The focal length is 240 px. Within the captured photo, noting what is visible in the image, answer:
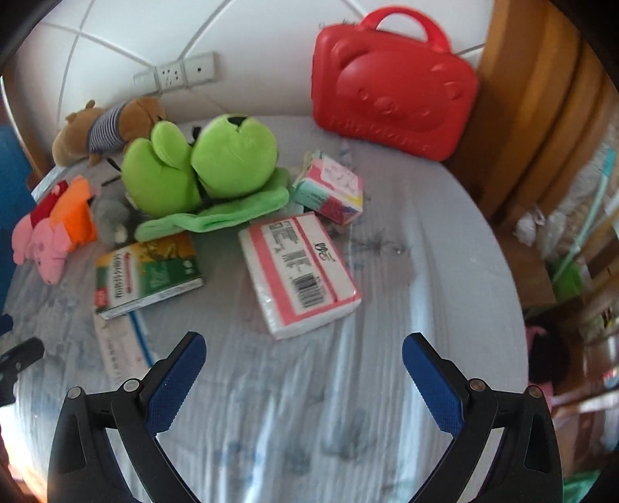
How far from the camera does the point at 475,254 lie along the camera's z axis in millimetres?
296

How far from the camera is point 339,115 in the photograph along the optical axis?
37.2 centimetres

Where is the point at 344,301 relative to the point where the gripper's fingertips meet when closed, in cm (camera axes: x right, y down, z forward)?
(3.4, -0.4, 7.7)

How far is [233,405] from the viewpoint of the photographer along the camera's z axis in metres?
0.195

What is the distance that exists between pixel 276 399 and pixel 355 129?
446 millimetres

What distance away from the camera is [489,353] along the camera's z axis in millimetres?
220

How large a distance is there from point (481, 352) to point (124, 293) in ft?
1.410

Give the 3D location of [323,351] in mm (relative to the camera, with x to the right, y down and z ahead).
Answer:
(19, 87, 228)

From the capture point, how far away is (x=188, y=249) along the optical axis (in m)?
0.261

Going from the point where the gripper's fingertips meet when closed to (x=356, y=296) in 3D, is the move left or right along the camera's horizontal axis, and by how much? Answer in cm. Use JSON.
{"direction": "right", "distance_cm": 4.6}

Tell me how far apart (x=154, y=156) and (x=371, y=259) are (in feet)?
0.947

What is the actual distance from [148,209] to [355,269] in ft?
0.884

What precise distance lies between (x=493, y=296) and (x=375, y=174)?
0.271 meters

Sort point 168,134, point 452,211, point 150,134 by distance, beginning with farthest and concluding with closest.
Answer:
point 150,134 → point 452,211 → point 168,134

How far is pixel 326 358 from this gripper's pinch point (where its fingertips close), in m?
0.112

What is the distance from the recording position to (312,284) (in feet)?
0.687

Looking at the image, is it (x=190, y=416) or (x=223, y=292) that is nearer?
(x=190, y=416)

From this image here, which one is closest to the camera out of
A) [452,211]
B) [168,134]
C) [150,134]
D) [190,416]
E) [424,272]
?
[190,416]

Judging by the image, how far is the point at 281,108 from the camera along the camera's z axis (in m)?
0.495

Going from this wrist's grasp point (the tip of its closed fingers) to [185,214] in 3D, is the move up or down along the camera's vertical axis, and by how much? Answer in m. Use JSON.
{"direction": "up", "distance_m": 0.085}

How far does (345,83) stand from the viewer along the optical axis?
1.007ft

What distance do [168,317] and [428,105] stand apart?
0.485 metres

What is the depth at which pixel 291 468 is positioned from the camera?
0.165 m

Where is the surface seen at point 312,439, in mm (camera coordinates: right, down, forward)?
(8, 166, 181)

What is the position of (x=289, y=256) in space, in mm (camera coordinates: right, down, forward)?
(-14, -8, 224)

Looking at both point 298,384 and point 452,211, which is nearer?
point 298,384

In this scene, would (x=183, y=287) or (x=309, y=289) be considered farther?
(x=183, y=287)
